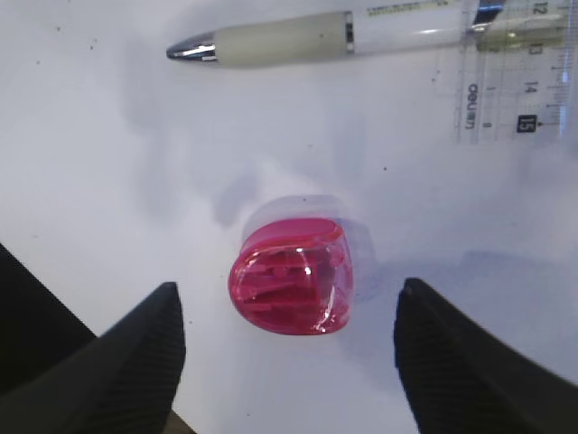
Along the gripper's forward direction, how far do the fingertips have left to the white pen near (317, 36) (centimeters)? roughly 3.4 centimeters
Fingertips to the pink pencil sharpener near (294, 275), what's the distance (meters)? roughly 0.022 meters
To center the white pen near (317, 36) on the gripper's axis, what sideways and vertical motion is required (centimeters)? 1.0 centimeters right, 6.3 centimeters up
